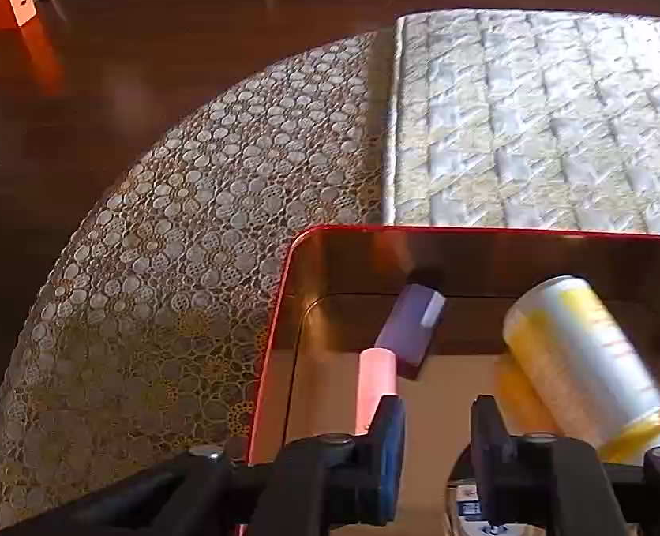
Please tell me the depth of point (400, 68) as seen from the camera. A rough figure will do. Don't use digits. forty-three centimetres
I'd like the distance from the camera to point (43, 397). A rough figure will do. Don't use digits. thirty centimetres
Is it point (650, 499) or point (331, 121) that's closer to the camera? point (650, 499)
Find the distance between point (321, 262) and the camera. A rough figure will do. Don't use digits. twenty-seven centimetres
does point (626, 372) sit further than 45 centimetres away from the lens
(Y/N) N
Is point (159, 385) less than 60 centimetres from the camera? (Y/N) Y
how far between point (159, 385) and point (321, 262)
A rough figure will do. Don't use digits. eleven centimetres
